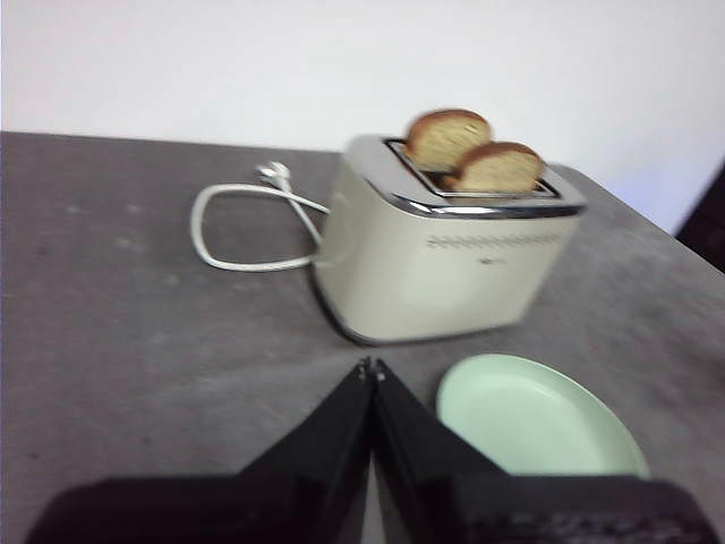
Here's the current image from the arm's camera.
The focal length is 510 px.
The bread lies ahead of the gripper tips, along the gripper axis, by thirty-six centimetres.
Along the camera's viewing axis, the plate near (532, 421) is fifty-one centimetres out.
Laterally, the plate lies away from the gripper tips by sixteen centimetres right.
